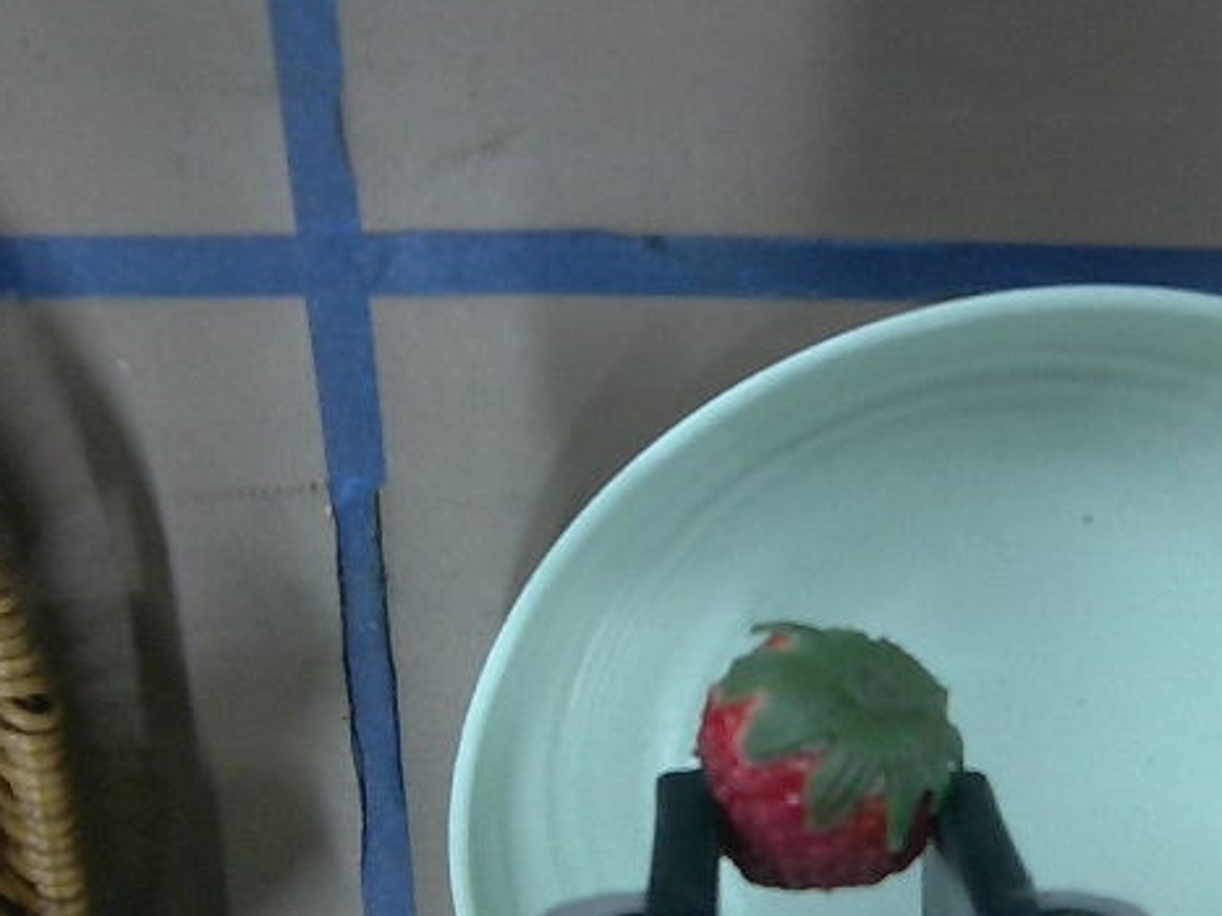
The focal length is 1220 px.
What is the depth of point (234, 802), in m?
0.227
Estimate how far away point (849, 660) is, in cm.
15.2
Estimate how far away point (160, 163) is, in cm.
18.4
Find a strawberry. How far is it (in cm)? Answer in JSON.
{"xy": [830, 741], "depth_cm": 13.9}
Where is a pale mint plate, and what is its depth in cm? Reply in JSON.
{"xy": [1220, 577], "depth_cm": 20.9}
